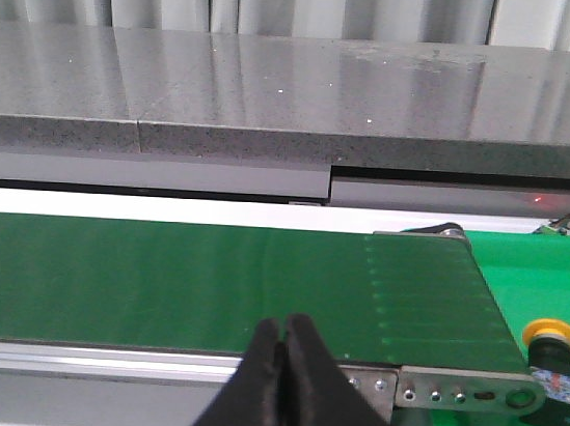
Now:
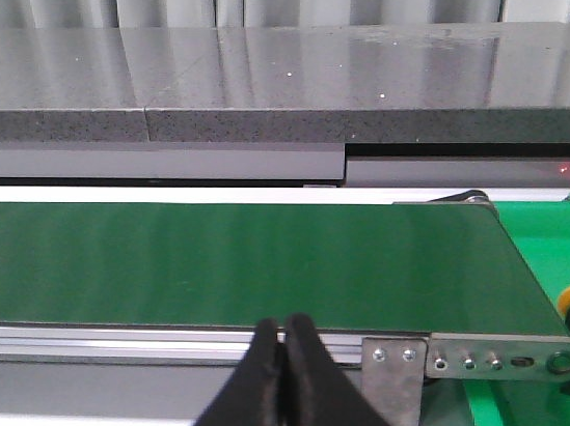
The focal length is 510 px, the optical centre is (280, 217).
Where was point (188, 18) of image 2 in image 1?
[182, 20]
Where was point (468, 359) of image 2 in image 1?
[435, 391]
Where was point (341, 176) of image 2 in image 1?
[325, 195]
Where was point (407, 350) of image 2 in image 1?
[379, 381]
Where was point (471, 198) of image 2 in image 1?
[447, 231]
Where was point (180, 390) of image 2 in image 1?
[161, 406]
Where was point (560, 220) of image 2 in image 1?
[530, 252]
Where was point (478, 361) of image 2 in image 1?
[443, 393]
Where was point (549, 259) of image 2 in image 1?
[518, 289]
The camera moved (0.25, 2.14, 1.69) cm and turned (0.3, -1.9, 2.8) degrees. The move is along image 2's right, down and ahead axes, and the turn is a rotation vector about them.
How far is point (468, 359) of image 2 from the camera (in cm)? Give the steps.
Same point in image 1: (435, 391)
Lens distortion: small
Corrected for the turn = (435, 391) rotated by (-0.3, 1.9, -2.8) degrees = (462, 388)
Parallax in y = 388 - 359 = 29 px
Pixels from centre = 388 - 217 = 171 px
Depth = (focal length × move down - pixels from centre × move ahead) / parallax = (510 × 2.14 - 171 × 1.69) / 29 = (1091.4 - 288.99) / 29 = 802.41 / 29 = 27.7 cm
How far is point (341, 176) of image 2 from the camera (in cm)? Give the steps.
Same point in image 1: (325, 195)
Lens distortion: small
Corrected for the turn = (325, 195) rotated by (-0.3, 1.9, -2.8) degrees = (341, 195)
Parallax in y = 195 - 176 = 19 px
Pixels from centre = 195 - 217 = -22 px
Depth = (focal length × move down - pixels from centre × move ahead) / parallax = (510 × 2.14 - (-22) × 1.69) / 19 = (1091.4 - (-37.18)) / 19 = 1128.58 / 19 = 59.4 cm
